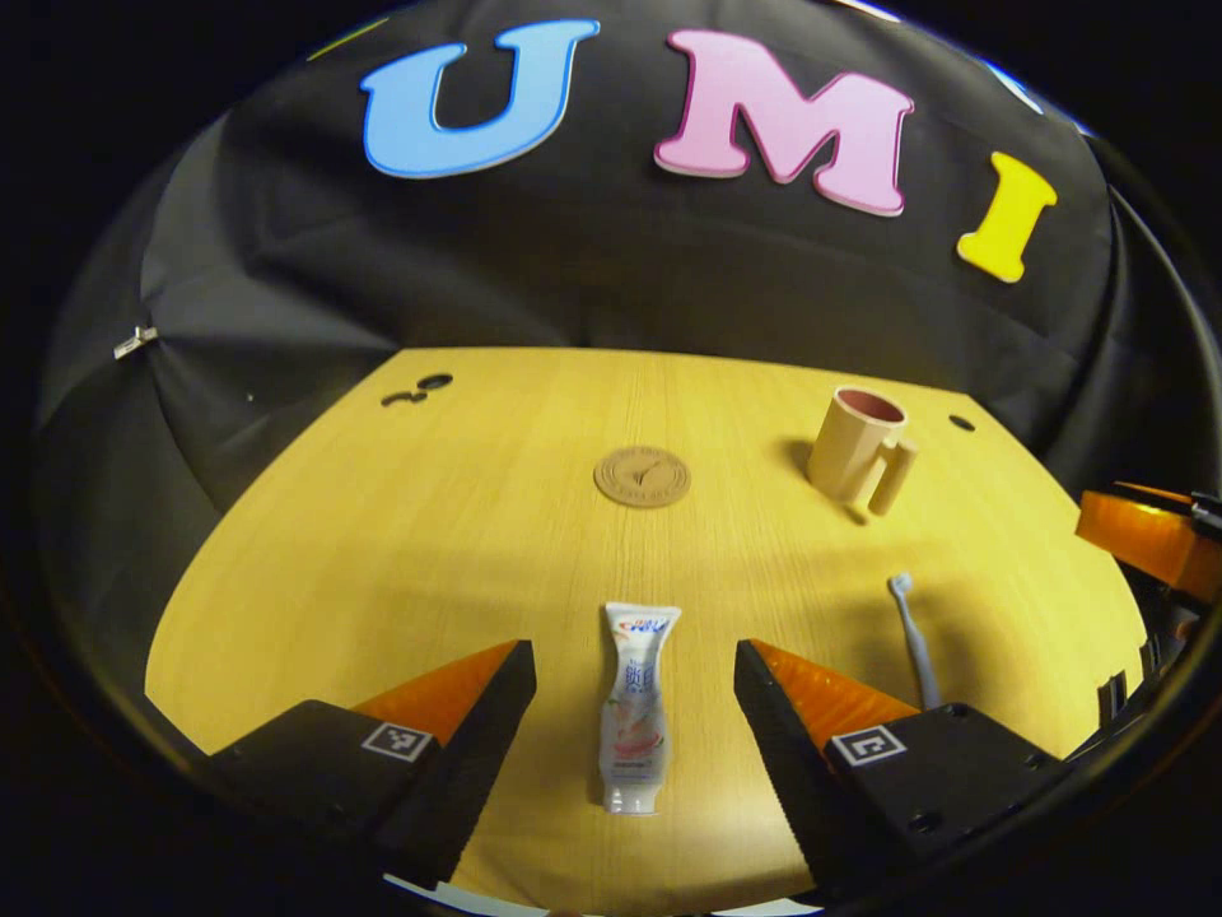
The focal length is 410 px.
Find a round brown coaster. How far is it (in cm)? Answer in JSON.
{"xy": [642, 478], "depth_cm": 37.8}
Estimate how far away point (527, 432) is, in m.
0.43
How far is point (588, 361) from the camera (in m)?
0.57
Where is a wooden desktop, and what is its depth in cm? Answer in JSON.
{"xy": [438, 536], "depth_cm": 30.0}
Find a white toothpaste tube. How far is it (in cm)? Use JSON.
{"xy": [634, 707], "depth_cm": 19.3}
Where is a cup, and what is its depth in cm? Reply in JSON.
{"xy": [856, 446], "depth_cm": 33.3}
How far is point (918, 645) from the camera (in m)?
0.23
